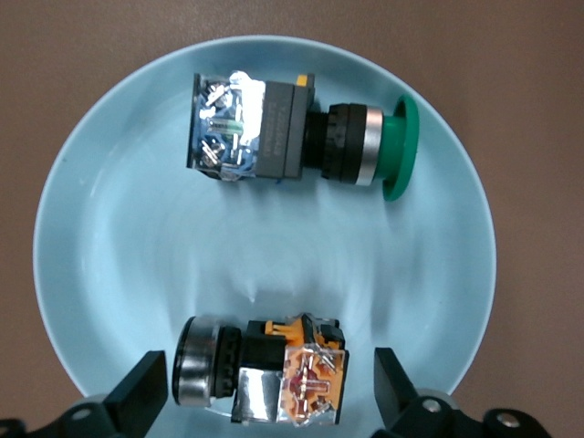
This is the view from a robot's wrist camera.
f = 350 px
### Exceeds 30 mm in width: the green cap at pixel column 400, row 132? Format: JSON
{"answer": false}

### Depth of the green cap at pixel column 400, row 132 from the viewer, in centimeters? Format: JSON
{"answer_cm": 12.4}

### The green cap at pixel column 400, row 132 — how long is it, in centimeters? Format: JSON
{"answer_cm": 3.7}

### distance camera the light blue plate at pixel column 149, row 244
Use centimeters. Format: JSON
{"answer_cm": 15.8}

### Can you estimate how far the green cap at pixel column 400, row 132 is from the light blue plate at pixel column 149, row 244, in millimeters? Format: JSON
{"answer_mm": 116}

